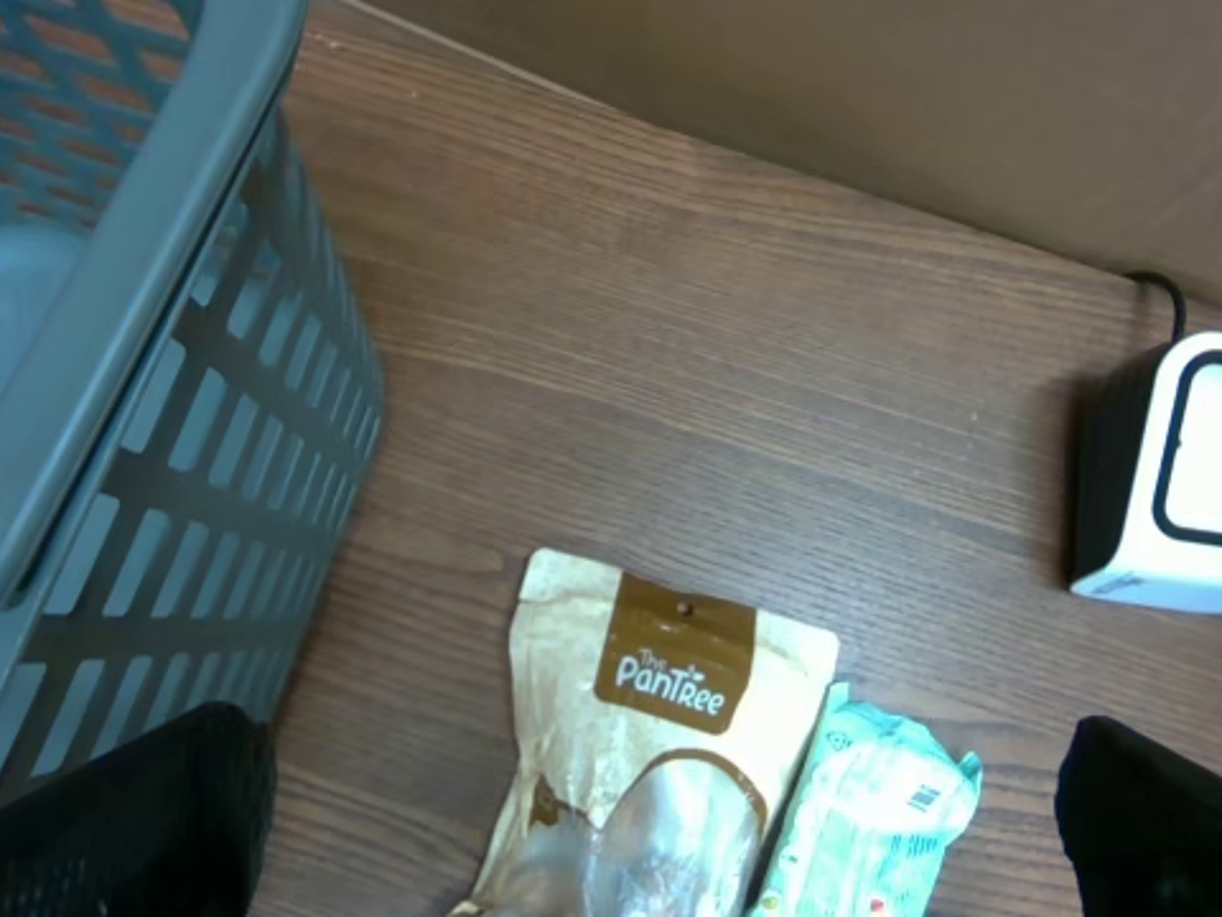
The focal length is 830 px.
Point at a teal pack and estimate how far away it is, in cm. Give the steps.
Location: (887, 798)
Edges: (793, 797), (944, 852)
Size in the image = √((944 - 793)² + (852 - 797)²) = 161 px
Real size ≈ 7.5 cm
Depth = focal length × real size / size in the image = 830 × 7.5 / 161 = 38.7 cm
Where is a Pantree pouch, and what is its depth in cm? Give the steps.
Location: (670, 678)
Edges: (516, 735), (781, 801)
Size in the image = √((781 - 516)² + (801 - 735)²) = 273 px
Real size ≈ 12.3 cm
Depth = focal length × real size / size in the image = 830 × 12.3 / 273 = 37.4 cm
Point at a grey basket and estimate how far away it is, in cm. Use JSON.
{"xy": [115, 390], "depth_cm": 15.0}
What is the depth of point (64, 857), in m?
0.066
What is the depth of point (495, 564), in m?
0.406
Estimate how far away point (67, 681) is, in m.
0.188
